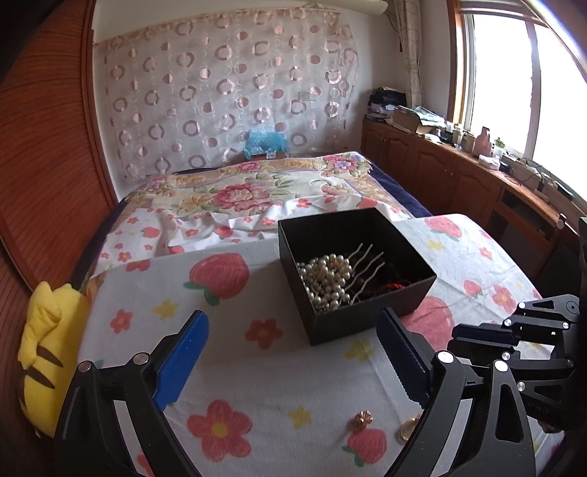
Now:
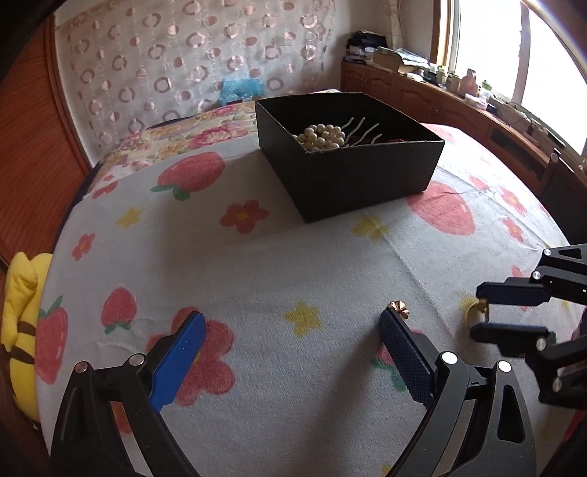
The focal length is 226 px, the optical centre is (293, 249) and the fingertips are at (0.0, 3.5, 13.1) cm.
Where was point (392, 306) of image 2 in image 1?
[361, 414]
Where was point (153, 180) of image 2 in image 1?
[185, 273]
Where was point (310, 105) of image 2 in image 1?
[325, 229]
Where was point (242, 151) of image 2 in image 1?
[264, 259]
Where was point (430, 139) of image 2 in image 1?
[422, 278]
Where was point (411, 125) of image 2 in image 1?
[412, 255]
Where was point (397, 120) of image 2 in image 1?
[401, 247]
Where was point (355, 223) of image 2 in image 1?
[348, 347]
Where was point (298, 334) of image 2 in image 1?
[295, 426]
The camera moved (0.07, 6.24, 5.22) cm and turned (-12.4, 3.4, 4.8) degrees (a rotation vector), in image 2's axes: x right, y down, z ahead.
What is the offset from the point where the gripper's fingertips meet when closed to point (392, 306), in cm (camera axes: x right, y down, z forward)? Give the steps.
Same point in image 1: (361, 414)
Lens distortion: too large to triangulate
Estimated depth ≈ 11.4 cm
Right of the camera ≈ 5.5 cm
Down from the camera ≈ 3.1 cm
Offset = (right, down, depth) - fingertips = (5.5, 3.1, 11.4) - (0.0, 3.5, 13.1) = (5.5, -0.4, -1.7) cm
Between the fingers? no
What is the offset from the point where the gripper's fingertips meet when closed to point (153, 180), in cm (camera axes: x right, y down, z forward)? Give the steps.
Same point in image 1: (185, 273)
Lens distortion: too large to triangulate
Estimated depth ≈ 20.7 cm
Right of the camera ≈ -15.4 cm
Down from the camera ≈ -7.6 cm
Offset = (right, down, depth) - fingertips = (-15.4, -7.6, 20.7) - (0.0, 3.5, 13.1) = (-15.4, -11.1, 7.6) cm
Between the fingers? no
